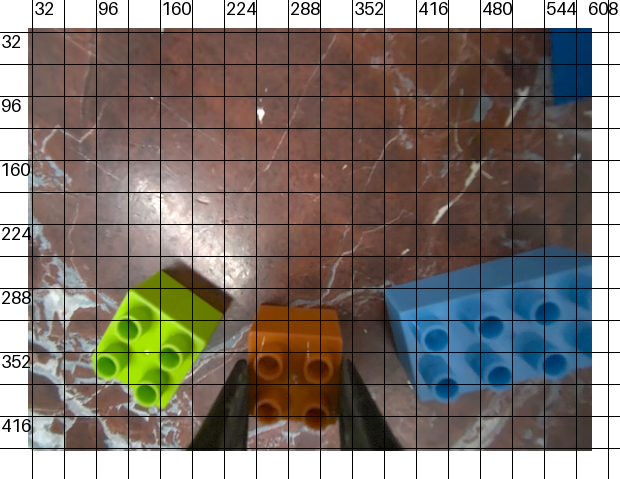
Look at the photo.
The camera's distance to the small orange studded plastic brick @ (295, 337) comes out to 87 mm.
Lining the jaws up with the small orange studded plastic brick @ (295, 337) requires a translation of 0 mm to the right and 17 mm up.
